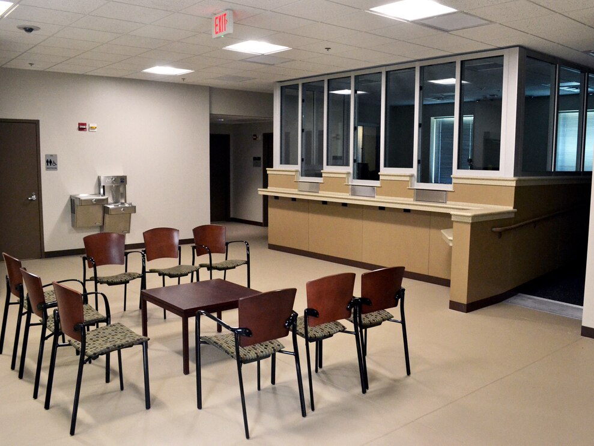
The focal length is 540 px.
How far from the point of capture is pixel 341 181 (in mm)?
8020

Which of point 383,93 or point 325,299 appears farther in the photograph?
point 383,93

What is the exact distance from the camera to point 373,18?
4.91 metres

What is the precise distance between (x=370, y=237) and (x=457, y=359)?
11.4 feet

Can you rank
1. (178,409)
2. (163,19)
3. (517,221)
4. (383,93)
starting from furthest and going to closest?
1. (383,93)
2. (517,221)
3. (163,19)
4. (178,409)

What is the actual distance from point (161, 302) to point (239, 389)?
0.92 metres

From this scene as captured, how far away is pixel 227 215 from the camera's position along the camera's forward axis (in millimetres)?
13395

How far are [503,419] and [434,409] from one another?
16.1 inches

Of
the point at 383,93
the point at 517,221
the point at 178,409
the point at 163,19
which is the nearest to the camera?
the point at 178,409

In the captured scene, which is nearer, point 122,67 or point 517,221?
point 517,221

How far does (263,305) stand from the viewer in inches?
121

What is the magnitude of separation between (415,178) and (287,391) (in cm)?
412

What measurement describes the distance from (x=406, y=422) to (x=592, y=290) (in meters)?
2.57

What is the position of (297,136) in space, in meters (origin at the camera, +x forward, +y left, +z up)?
(8.85, 0.00, 1.40)

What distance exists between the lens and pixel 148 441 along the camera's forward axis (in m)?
3.02

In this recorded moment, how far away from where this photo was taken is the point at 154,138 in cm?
923

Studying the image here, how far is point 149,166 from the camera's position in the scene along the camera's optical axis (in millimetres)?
9206

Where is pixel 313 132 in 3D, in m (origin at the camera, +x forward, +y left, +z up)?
(8.58, -0.27, 1.43)

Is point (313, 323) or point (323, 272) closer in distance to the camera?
point (313, 323)

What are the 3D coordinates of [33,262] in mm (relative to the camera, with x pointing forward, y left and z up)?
(7978, 3824, -580)

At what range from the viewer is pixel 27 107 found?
7.98m

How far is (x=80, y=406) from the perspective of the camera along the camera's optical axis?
11.3ft

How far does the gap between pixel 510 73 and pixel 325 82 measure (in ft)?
9.87
